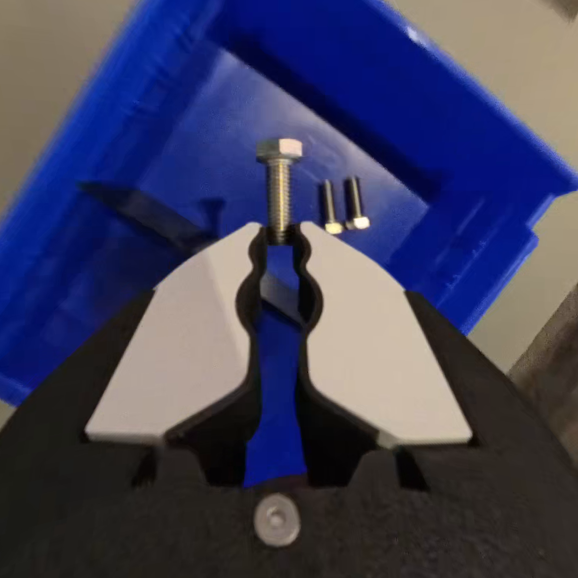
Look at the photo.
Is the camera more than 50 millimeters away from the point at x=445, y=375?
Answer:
yes
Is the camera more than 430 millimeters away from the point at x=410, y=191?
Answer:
no
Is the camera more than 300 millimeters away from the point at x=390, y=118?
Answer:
no
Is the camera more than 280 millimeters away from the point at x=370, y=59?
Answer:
no
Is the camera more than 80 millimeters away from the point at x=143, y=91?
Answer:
yes
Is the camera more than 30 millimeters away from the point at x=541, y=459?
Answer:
yes
